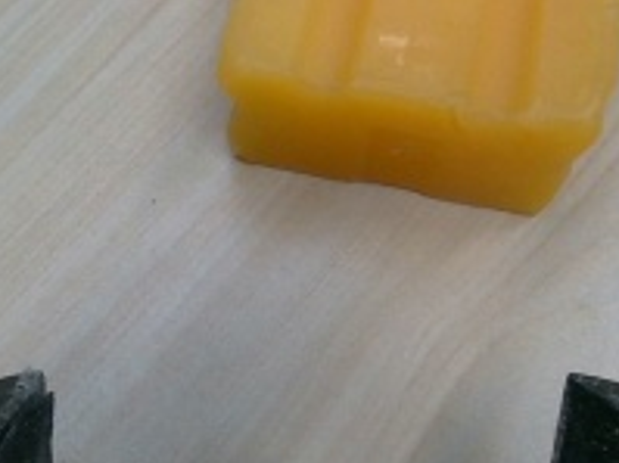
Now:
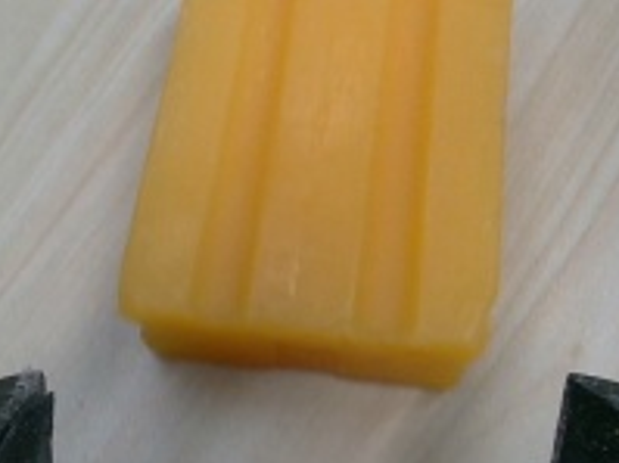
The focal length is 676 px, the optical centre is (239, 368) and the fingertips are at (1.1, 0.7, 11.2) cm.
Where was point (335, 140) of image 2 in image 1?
out of view
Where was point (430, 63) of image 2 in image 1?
out of view
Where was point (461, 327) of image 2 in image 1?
[579, 108]
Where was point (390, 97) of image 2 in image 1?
out of view
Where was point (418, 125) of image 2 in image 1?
out of view
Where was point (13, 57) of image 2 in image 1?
out of view
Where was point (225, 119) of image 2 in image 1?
out of view
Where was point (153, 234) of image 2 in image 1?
[260, 2]
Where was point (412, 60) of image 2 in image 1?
out of view
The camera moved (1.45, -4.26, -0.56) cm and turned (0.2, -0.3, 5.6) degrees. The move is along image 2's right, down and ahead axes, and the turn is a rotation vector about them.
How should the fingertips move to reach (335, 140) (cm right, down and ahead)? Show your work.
In image 1: out of view, so can't triangulate
Estimated depth ≈ 13.4 cm
Right of the camera = (x − centre x) × depth / focal length = (335 − 239) × 13.4 / 676 = 1.9 cm
Down from the camera = (y − centre y) × depth / focal length = (140 − 368) × 13.4 / 676 = -4.5 cm
Offset = (right, down, depth) − fingertips = (1.9, -4.5, 13.4) − (1.1, 0.7, 11.2) = (0.8, -5.2, 2.2) cm
Would the fingertips close on that exact spot? no
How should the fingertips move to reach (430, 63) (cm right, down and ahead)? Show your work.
In image 1: out of view, so can't triangulate
Estimated depth ≈ 13.7 cm
Right of the camera = (x − centre x) × depth / focal length = (430 − 239) × 13.7 / 676 = 3.9 cm
Down from the camera = (y − centre y) × depth / focal length = (63 − 368) × 13.7 / 676 = -6.2 cm
Offset = (right, down, depth) − fingertips = (3.9, -6.2, 13.7) − (1.1, 0.7, 11.2) = (2.8, -6.9, 2.5) cm
Would the fingertips close on that exact spot? no
